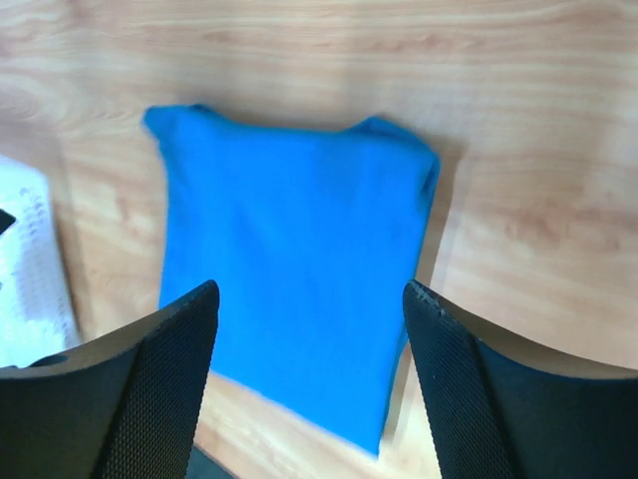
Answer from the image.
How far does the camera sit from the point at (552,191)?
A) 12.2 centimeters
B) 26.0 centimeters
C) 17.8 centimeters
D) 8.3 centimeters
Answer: C)
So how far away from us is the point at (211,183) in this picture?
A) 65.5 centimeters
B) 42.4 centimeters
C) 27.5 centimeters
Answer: C)
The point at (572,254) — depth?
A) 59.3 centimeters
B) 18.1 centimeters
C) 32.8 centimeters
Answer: B)
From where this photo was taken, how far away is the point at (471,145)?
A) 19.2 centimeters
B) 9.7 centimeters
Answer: A)
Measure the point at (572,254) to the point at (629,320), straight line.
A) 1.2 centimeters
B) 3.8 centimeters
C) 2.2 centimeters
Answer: B)
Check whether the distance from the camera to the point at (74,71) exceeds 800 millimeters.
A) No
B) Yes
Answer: A)
